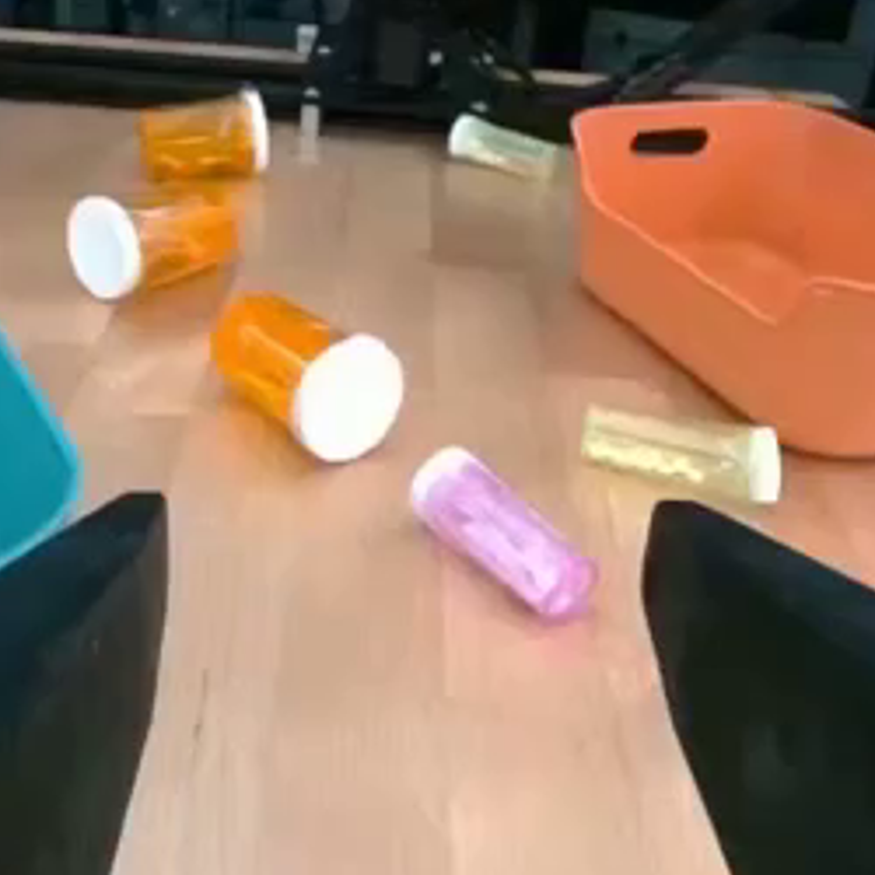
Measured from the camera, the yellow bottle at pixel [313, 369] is 0.410 m away.
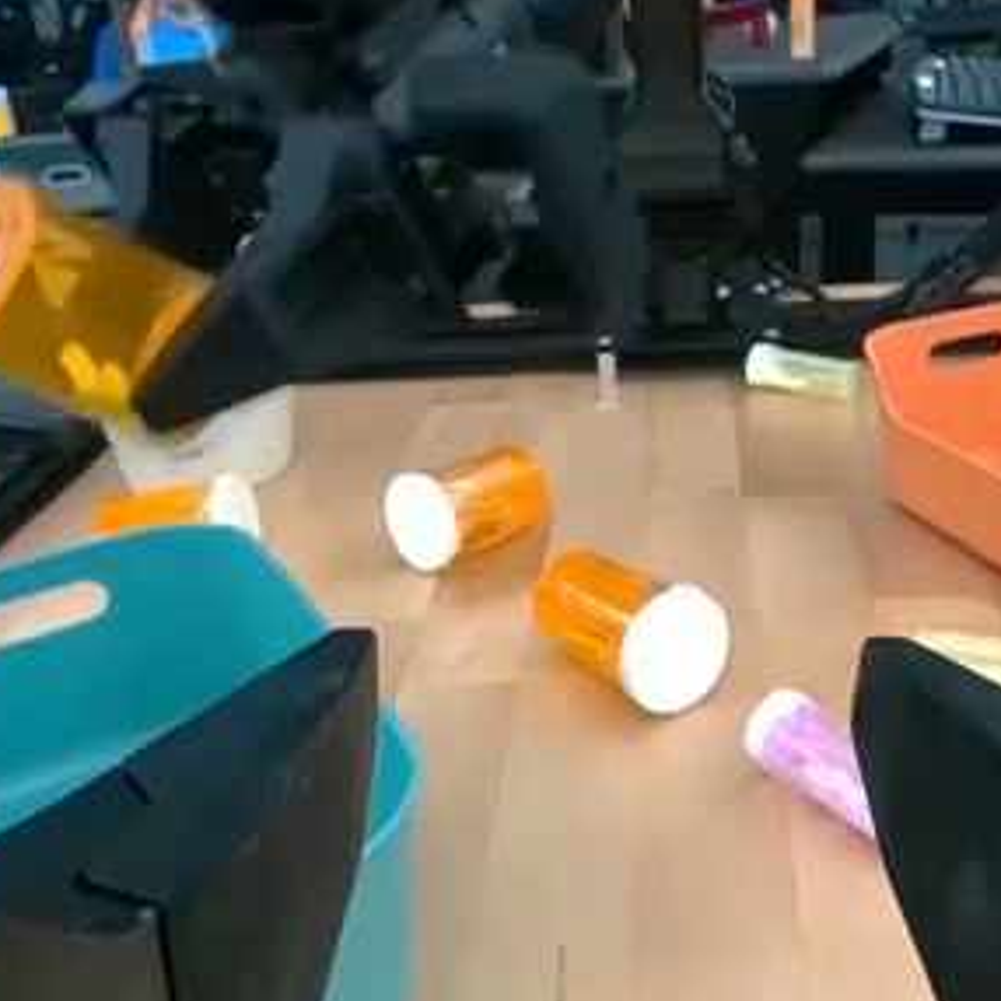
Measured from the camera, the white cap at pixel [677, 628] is 0.422 m away.
